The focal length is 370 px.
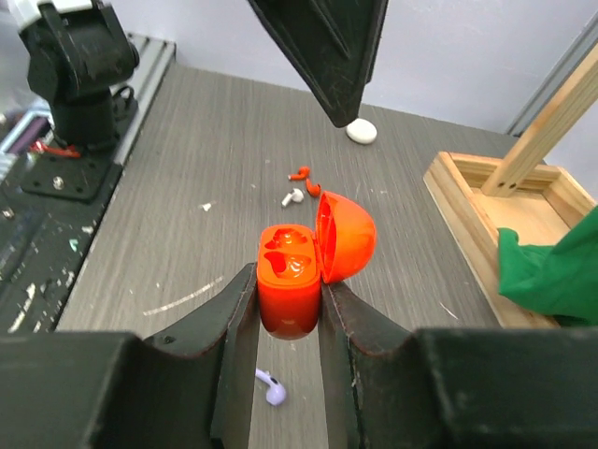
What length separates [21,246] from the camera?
0.33 meters

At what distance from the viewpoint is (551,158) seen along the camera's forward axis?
2.340 ft

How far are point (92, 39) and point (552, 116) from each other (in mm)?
528

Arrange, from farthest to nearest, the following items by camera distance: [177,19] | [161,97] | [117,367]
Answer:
1. [177,19]
2. [161,97]
3. [117,367]

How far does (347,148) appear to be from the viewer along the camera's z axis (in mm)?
564

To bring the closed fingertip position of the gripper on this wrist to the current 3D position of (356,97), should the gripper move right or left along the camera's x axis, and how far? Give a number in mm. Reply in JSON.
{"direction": "right", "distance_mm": 34}

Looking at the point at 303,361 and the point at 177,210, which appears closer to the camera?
the point at 303,361

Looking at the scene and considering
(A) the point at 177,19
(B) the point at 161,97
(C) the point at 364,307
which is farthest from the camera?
(A) the point at 177,19

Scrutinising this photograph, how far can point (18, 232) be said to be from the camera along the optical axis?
336 mm

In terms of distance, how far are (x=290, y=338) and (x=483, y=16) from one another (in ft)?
2.38

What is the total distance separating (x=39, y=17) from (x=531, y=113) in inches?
33.01

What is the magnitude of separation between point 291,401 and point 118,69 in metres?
0.35

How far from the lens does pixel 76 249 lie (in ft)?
1.12

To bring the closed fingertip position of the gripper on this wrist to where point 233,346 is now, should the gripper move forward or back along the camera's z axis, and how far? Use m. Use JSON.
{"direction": "back", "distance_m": 0.067}

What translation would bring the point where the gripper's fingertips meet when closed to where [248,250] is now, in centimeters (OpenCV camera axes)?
(-4.7, 0.5, 24.1)

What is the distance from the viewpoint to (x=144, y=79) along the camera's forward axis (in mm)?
554

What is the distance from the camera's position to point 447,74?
70.4 centimetres

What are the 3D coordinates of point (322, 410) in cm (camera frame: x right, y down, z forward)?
(2.4, 14.9, 29.9)

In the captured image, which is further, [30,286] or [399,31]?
[399,31]

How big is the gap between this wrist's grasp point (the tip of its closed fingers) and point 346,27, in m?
0.11

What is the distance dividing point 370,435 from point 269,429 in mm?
257

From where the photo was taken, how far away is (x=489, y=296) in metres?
0.42

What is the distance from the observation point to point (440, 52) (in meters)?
0.67

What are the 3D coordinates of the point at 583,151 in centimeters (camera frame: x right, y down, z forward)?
(52.1, -13.9, 65.3)

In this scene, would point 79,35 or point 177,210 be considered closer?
point 79,35

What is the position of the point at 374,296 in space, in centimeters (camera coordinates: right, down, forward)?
(8.5, 7.2, 38.8)

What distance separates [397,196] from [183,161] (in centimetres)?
29.0
